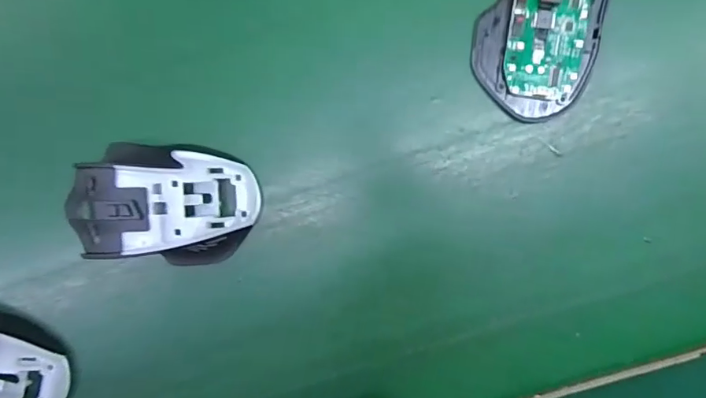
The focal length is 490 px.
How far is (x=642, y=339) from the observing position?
0.311 meters

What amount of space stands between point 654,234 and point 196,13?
492mm

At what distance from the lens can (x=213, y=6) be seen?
0.542 meters

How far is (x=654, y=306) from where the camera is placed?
310 millimetres

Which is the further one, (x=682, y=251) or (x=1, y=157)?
(x=1, y=157)

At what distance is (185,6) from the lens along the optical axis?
0.539 meters

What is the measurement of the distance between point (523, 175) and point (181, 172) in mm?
210

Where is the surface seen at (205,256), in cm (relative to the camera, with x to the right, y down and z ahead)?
(-9.3, 3.6, 31.0)

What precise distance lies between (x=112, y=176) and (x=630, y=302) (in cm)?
32.8

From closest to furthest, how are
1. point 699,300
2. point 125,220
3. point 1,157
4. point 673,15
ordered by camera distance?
point 125,220, point 699,300, point 673,15, point 1,157

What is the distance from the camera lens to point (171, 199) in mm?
287

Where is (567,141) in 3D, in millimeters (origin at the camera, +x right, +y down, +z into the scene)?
(134, -36, 306)

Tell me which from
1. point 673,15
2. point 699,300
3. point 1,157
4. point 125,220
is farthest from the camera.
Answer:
point 1,157

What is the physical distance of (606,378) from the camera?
0.312m

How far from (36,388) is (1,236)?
0.526m

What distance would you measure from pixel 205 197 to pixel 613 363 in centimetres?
27.8

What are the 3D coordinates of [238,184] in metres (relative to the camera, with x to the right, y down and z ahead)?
(-0.071, -0.009, 0.304)

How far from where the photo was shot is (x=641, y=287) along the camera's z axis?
1.017ft

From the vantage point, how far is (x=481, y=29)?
30.3cm

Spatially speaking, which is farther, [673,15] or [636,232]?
[673,15]

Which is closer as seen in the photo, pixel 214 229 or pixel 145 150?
pixel 214 229

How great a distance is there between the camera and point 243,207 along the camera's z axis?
0.306 meters

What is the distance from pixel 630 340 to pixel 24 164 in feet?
2.619
